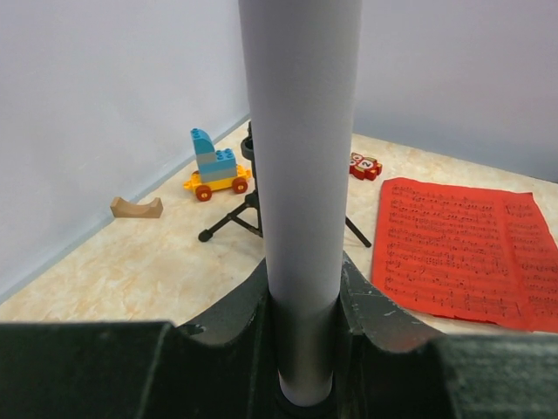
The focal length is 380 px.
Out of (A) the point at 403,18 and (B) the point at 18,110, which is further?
(A) the point at 403,18

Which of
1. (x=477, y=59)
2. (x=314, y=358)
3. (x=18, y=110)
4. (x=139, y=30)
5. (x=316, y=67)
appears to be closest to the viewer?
(x=316, y=67)

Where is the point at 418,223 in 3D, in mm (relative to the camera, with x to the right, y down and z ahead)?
(229, 22, 604)

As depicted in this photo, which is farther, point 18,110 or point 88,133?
point 88,133

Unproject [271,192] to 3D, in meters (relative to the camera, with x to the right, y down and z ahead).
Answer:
(-0.001, -0.003, 0.076)

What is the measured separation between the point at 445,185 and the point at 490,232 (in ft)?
0.433

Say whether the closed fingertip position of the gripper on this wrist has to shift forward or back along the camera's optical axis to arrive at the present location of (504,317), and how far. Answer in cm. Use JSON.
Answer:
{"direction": "forward", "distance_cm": 31.1}

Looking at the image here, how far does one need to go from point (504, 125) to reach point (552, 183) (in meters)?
0.148

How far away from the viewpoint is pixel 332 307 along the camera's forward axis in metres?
0.099

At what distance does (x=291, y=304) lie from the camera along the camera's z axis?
95mm

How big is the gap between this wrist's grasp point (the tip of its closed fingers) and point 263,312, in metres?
0.060

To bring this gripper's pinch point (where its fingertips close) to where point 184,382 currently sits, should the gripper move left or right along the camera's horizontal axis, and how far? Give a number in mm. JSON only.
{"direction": "left", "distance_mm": 22}

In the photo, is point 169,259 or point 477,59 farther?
point 477,59

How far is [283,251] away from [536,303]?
530 mm

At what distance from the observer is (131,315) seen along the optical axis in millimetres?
497

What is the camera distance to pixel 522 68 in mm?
658

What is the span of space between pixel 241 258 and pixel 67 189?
286 mm

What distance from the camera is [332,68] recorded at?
60 millimetres

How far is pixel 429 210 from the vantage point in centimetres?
62.6

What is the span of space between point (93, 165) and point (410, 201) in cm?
52.9

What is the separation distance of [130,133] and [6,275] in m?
0.280

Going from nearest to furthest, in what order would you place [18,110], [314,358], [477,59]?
1. [314,358]
2. [18,110]
3. [477,59]

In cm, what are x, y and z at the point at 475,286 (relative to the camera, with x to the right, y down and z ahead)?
(27.2, 10.7, 49.9)

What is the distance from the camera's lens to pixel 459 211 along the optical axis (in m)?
0.620

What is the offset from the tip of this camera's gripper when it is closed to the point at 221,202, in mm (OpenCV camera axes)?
(-109, -32, 519)

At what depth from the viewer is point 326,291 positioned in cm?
9.3

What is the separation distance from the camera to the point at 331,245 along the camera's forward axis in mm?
85
